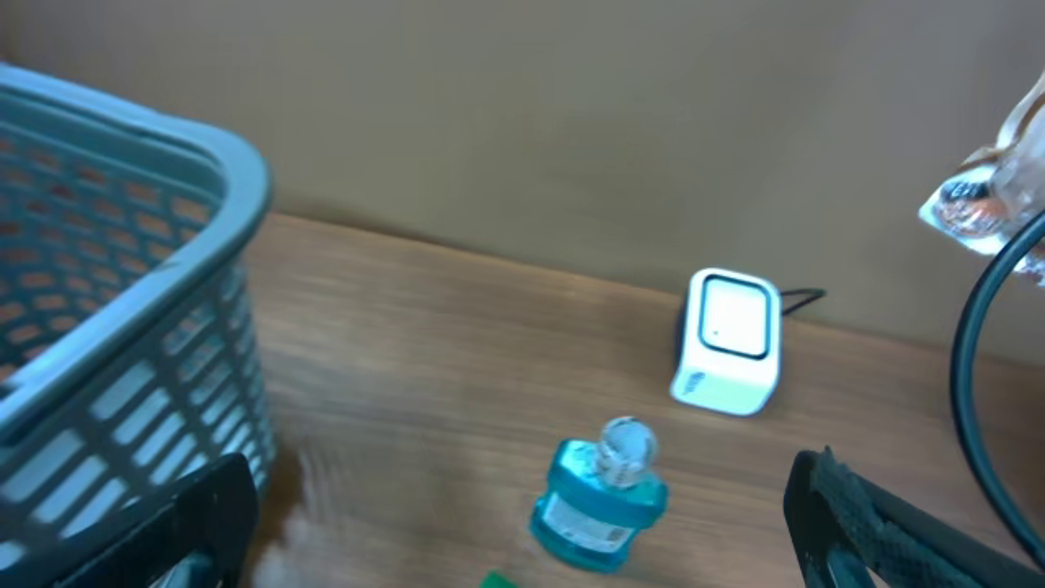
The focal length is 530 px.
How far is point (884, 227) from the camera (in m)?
0.540
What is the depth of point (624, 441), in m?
0.297
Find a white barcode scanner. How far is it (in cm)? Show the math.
Position in the image: (727, 374)
Edge pixels: (721, 412), (736, 274)
Size in the image = √((736 - 721)² + (412 - 274)²) = 139 px
True size ≈ 14.0 cm
Distance from the camera = focal length × true size / size in the image = 530 × 14.0 / 139 = 53.4 cm
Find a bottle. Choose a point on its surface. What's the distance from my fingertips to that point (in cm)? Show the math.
Where the fingertips would meet: pixel (517, 482), depth ≈ 9.5 cm
Bottle: pixel (604, 500), depth ≈ 32.3 cm
Forward = object depth - fingertip depth = 32.3 - 9.5 = 22.8 cm
Right of the fingertips ≈ 5.1 cm
Down from the fingertips ≈ 9.2 cm
Distance = √(forward² + right² + down²) = √(22.8² + 5.1² + 9.2²) = 25.1 cm
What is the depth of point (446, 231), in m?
0.649
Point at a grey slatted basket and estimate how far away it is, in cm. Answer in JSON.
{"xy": [136, 187], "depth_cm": 31.2}
